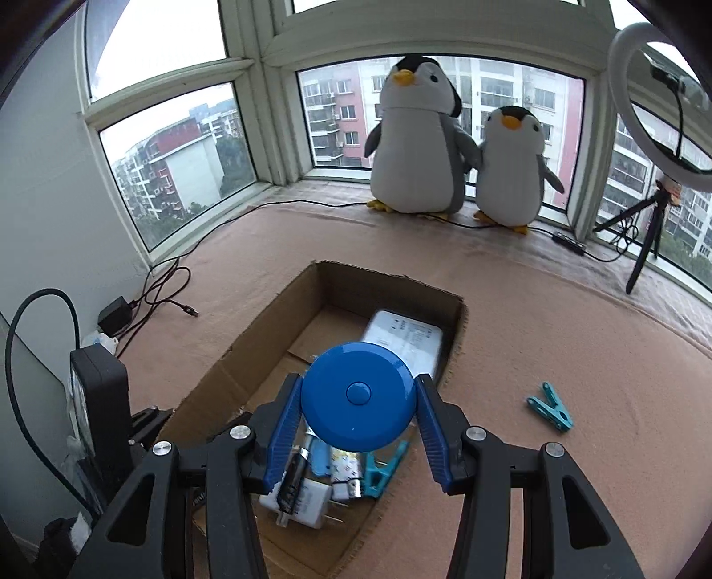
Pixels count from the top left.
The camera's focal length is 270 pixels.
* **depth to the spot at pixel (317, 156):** 66.5 cm
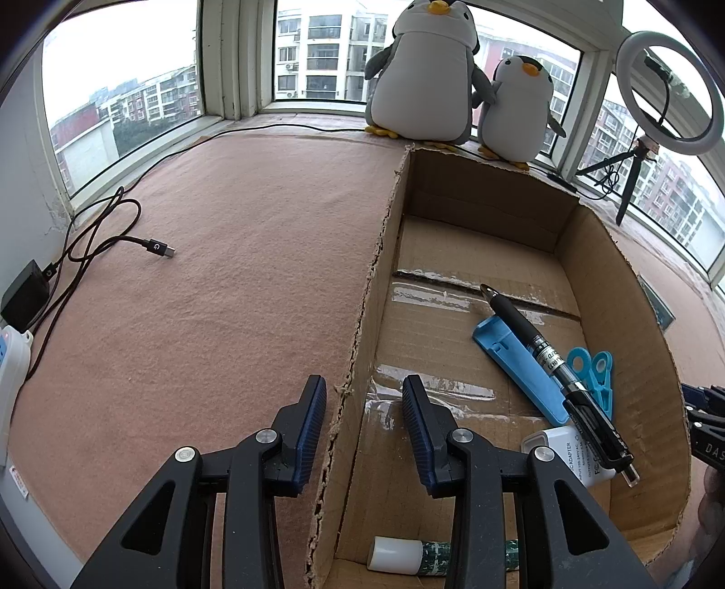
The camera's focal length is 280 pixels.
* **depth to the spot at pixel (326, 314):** 15.9 cm
